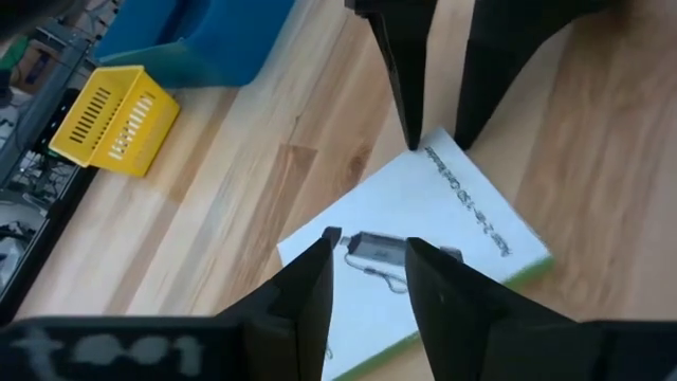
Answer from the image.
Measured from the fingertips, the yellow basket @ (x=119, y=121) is 13 in away.
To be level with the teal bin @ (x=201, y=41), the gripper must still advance 8 in.
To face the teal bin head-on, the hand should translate 5 in to the left and 3 in up.
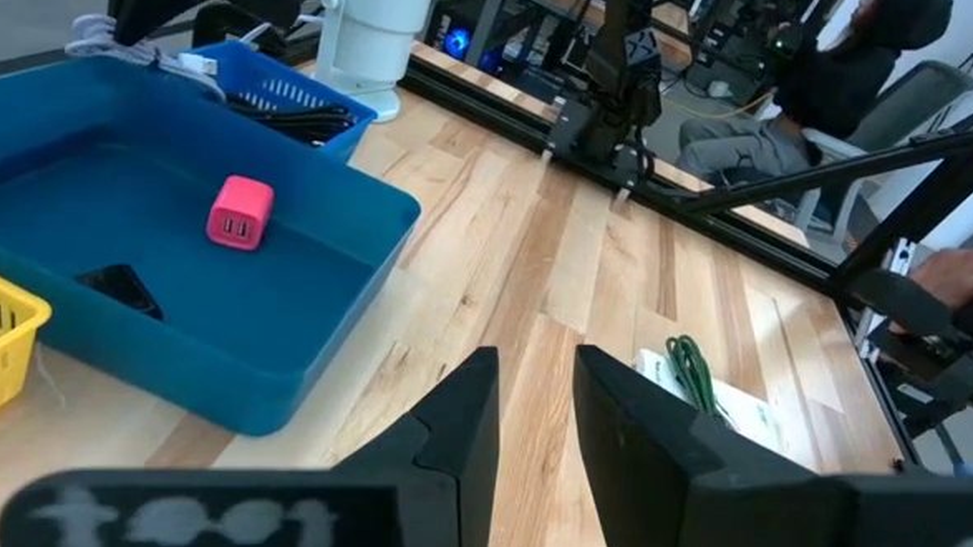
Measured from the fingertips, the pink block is 12 in away.
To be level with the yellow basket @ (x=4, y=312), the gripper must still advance 5 in.
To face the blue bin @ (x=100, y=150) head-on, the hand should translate 12 in to the left and 0 in up.
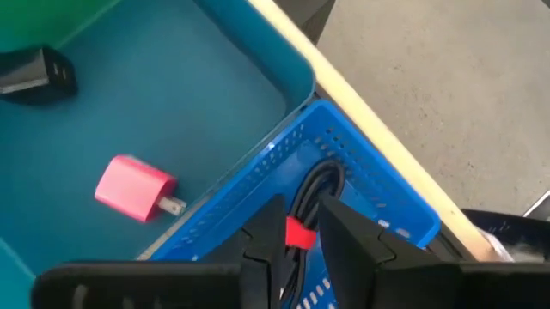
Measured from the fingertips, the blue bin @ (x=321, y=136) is 4 in away.
